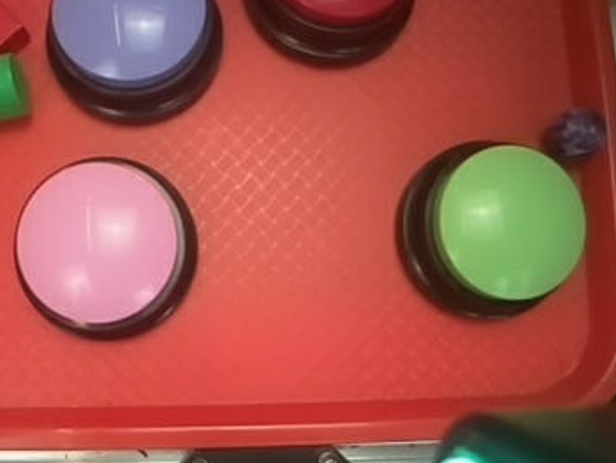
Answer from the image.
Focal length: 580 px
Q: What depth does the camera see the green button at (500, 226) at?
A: 26.7 centimetres
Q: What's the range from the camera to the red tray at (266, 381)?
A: 27.3 centimetres
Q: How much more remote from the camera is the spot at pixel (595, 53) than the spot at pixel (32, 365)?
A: 5.8 centimetres
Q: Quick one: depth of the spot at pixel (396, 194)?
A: 29.8 centimetres
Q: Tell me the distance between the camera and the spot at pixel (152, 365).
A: 26.6 centimetres
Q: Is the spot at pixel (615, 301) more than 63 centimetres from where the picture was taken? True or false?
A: false
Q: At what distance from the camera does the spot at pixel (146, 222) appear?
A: 24.5 centimetres
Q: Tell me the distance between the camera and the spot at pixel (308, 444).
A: 26.4 centimetres
